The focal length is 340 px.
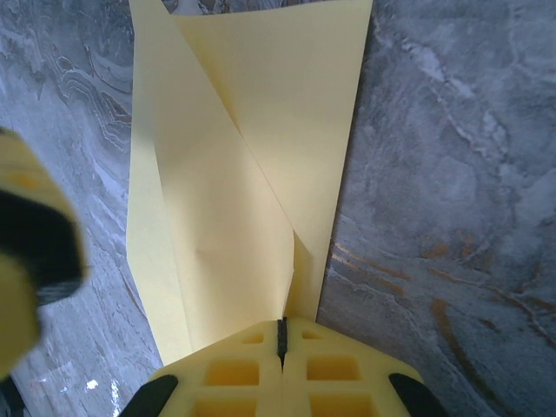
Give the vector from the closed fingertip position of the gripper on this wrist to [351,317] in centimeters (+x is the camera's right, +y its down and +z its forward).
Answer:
(1.7, -0.9, -1.0)

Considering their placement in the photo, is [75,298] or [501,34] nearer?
[501,34]

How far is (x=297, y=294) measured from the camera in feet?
0.30

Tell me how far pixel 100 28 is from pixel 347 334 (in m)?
0.15

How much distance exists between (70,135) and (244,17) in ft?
0.41

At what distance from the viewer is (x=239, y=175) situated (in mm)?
96

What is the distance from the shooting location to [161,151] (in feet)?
0.39

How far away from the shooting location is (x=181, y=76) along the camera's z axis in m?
0.11

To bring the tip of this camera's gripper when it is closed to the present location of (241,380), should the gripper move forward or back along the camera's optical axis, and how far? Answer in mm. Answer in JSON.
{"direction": "back", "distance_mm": 21}

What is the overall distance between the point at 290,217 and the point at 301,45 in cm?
4.3

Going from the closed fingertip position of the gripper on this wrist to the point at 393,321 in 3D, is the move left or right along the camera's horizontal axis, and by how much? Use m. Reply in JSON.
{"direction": "right", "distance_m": 0.025}

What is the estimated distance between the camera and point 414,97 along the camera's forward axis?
0.222 feet

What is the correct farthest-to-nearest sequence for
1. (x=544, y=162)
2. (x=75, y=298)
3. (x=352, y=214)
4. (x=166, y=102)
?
(x=75, y=298) > (x=166, y=102) > (x=352, y=214) > (x=544, y=162)

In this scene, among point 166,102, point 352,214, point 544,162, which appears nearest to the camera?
point 544,162

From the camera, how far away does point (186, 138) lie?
0.11 m

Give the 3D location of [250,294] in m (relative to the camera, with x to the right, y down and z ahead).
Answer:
(-0.008, 0.025, 0.100)

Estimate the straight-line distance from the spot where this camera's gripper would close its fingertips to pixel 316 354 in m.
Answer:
0.02

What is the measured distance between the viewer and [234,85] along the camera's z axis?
0.315 feet

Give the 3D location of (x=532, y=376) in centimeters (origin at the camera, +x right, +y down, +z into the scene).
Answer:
(4.6, 3.1, 6.2)

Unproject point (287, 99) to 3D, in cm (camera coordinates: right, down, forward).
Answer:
(0.2, -2.8, 8.6)

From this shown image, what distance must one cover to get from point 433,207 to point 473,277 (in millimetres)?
16

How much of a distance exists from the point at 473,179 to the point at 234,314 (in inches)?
2.97

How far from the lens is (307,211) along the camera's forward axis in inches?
3.38

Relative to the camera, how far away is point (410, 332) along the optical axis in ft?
0.24

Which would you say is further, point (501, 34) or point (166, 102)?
point (166, 102)

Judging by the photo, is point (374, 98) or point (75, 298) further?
point (75, 298)
